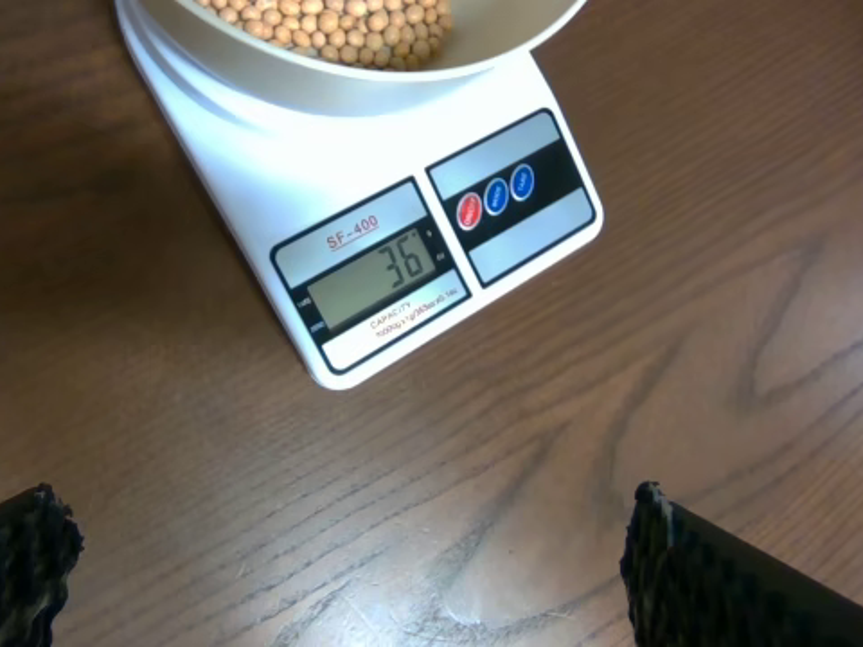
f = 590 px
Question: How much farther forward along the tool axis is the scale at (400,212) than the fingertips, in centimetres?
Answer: About 16 centimetres

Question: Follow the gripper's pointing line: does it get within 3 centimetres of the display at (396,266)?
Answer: Yep

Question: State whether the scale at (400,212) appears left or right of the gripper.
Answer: Right

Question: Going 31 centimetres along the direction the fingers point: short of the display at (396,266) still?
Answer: Nope

